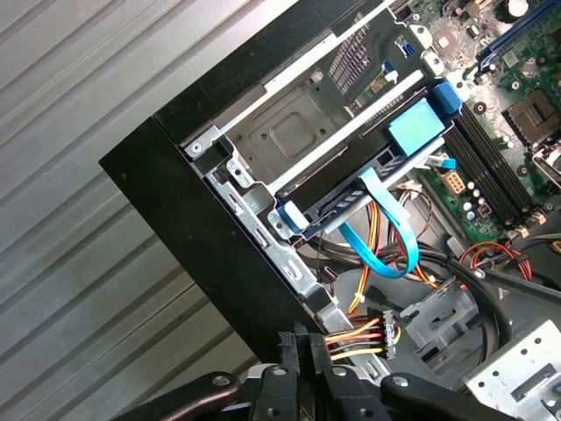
Tell me the distance between the camera and the computer case located at (175,175). Roughly is fine.
17 centimetres

Tell me the distance between the camera and the surface at (230,148). Roughly is fine.
17 centimetres

Tell me the distance between the camera and the surface at (532,161). Roughly is fine.
33 centimetres

